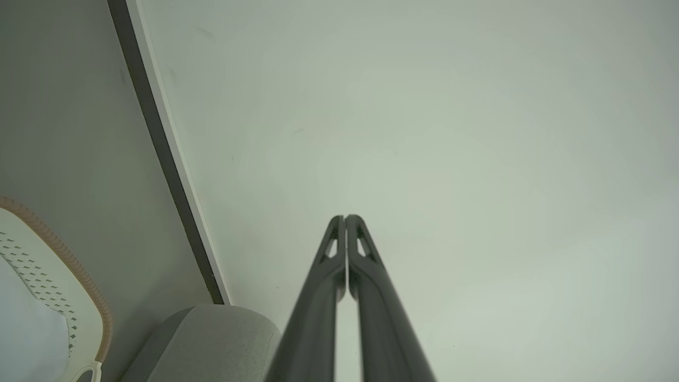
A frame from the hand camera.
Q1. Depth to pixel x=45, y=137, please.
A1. 37.7 centimeters

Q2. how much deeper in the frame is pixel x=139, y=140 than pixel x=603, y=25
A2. 14.0 centimeters

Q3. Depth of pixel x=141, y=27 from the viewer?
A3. 48.2 centimeters

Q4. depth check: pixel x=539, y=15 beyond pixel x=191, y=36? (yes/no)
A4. No

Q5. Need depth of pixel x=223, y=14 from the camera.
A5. 47.2 centimeters

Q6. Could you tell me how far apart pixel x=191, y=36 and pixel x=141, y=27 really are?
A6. 9.3 centimeters

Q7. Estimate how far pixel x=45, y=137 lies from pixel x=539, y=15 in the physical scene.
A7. 82.6 centimeters

